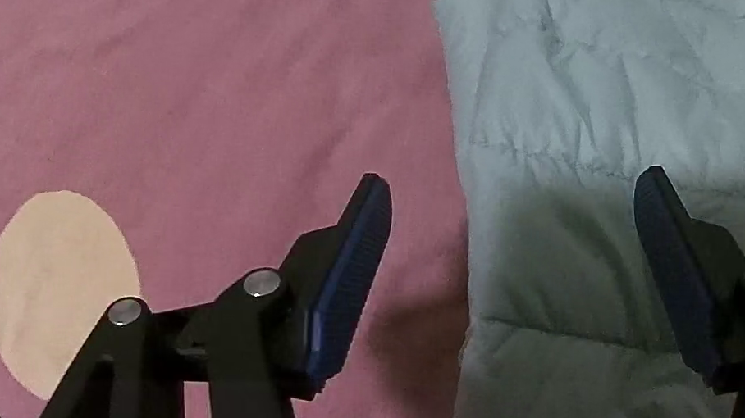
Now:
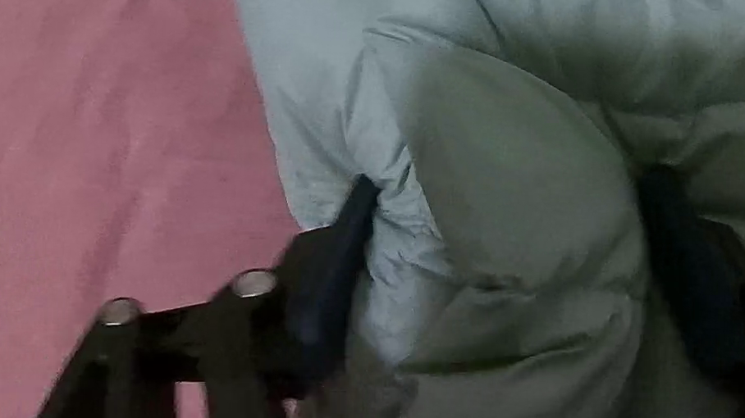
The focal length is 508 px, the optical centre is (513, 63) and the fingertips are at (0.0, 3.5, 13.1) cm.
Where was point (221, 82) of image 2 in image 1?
[413, 61]
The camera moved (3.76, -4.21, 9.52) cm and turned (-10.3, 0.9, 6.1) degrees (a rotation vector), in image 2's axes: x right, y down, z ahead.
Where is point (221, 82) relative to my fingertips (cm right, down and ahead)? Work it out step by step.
Match in image 1: (413, 61)
Lens distortion: too large to triangulate
Depth ≈ 13.6 cm
Right of the camera ≈ -8.9 cm
Down from the camera ≈ 0.6 cm
From the fingertips = (right, down, depth) − fingertips = (-8.9, 0.6, 13.6) − (0.0, 3.5, 13.1) = (-8.9, -2.9, 0.5) cm
Would the fingertips close on that exact spot? no
